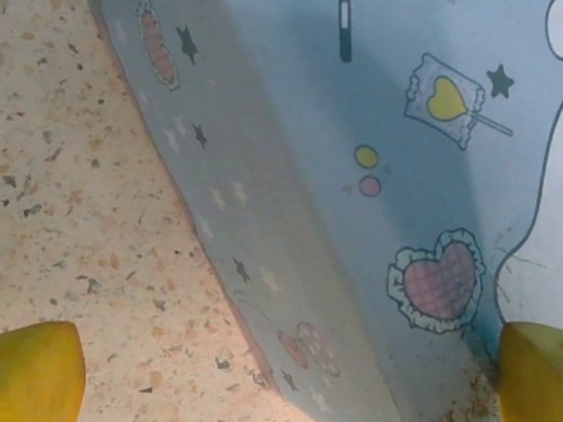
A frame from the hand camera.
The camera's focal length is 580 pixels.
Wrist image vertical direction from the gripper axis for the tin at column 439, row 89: up
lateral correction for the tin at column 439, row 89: right
